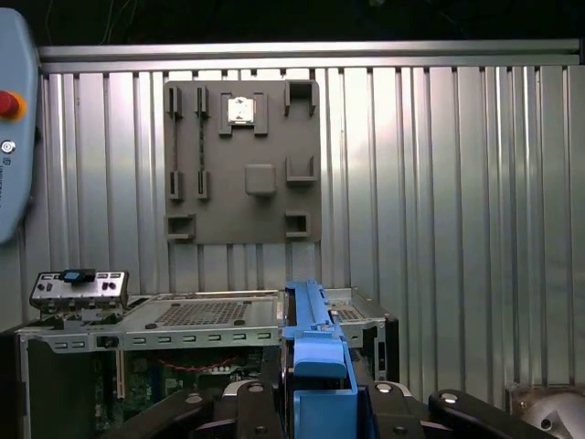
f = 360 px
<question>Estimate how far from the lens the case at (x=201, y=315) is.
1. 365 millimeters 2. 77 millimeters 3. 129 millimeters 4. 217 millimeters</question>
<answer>1</answer>
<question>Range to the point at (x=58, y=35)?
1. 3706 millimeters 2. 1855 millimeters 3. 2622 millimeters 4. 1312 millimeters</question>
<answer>4</answer>
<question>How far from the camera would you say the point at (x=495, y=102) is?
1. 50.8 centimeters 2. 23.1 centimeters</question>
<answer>1</answer>
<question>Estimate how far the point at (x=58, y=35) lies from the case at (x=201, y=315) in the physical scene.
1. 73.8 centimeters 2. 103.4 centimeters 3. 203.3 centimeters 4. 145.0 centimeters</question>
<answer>4</answer>
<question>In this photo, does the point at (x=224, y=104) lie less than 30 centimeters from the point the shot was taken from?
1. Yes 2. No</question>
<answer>2</answer>
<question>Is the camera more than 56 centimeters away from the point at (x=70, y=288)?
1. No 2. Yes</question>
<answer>1</answer>
